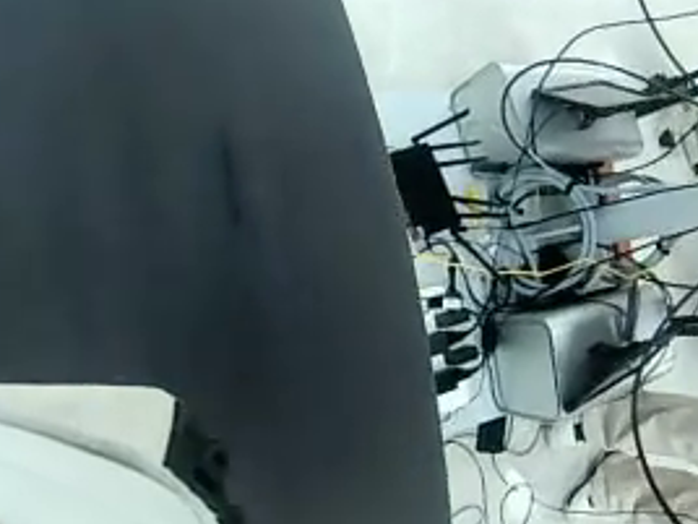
Prompt: Please tell me the depth of point (569,316) as seen from the camera. Round it. Answer in a sentence.
Response: The distance between the lens and point (569,316) is 1.08 meters.

Prompt: Please tell me the depth of point (298,139) as seen from the camera. Round it. Answer in a sentence.
Response: The distance between the lens and point (298,139) is 0.45 meters.

Prompt: Please tell me the depth of point (511,520) as seen from the camera. Round it. Answer in a sentence.
Response: The distance between the lens and point (511,520) is 1.36 meters.

Prompt: Please tell me the depth of point (248,183) as seen from the camera. Round it. Answer in a sentence.
Response: The distance between the lens and point (248,183) is 0.43 meters.

Prompt: Please tell me the depth of point (569,40) as seen from the camera. Round it. Answer in a sentence.
Response: The distance between the lens and point (569,40) is 1.65 meters.

